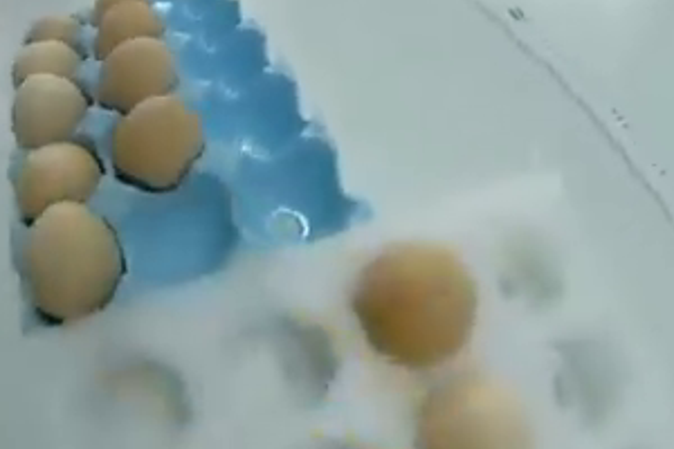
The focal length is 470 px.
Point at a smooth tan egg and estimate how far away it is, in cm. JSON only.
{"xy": [70, 252], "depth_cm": 15.5}
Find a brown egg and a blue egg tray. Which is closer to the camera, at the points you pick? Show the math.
Brown egg: at (416, 297), depth ≈ 14.1 cm
Blue egg tray: at (261, 191), depth ≈ 18.7 cm
Comparison: 14.1 < 18.7
Closer: brown egg
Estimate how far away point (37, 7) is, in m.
0.332
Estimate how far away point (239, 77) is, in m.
0.224
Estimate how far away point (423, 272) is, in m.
0.143
